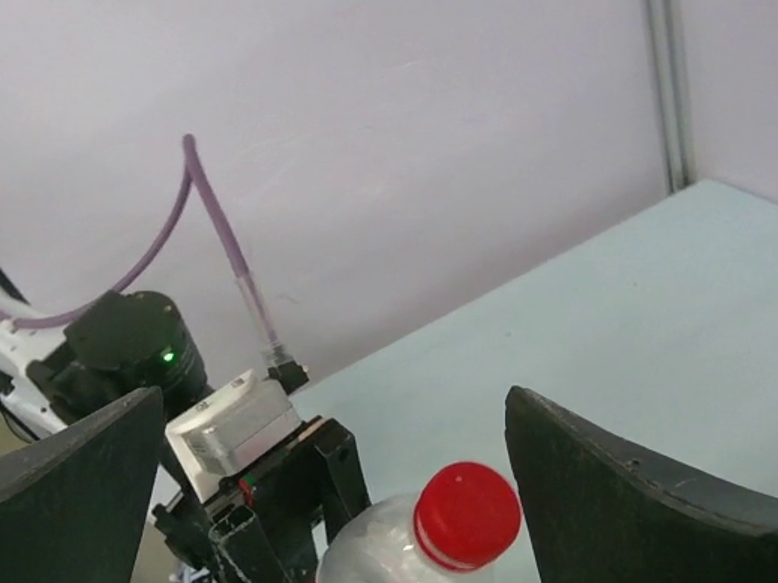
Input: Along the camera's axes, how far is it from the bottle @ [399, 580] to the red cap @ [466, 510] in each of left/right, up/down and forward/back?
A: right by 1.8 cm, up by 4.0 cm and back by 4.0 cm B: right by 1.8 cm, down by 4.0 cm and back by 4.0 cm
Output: A
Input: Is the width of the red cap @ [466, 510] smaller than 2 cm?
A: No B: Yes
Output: A
